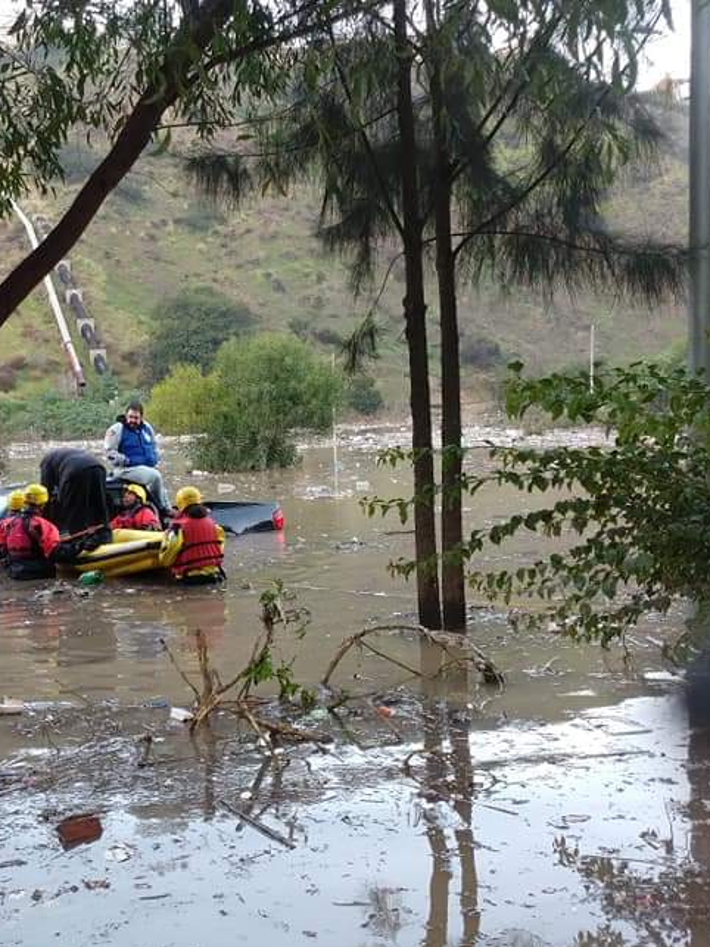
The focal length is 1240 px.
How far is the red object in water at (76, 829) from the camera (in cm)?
538.7
